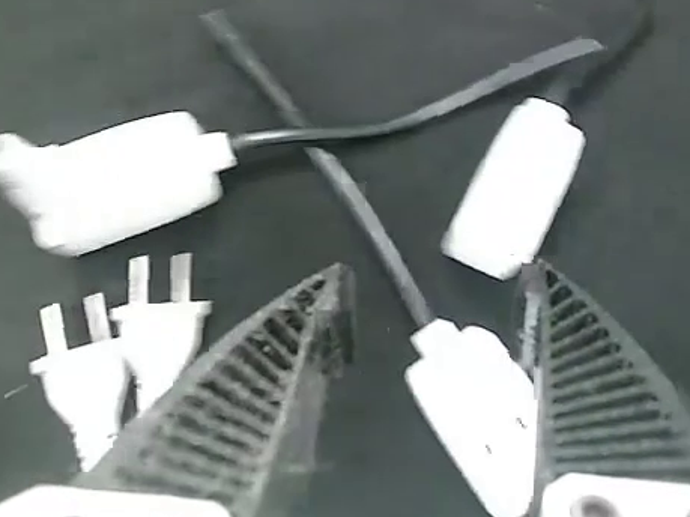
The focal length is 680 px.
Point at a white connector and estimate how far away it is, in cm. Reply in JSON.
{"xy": [87, 193], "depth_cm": 20.1}
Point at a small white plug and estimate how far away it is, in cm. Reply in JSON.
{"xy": [84, 379], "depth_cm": 20.3}
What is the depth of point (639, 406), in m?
0.10
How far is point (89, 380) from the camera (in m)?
0.20
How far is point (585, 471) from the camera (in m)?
0.09
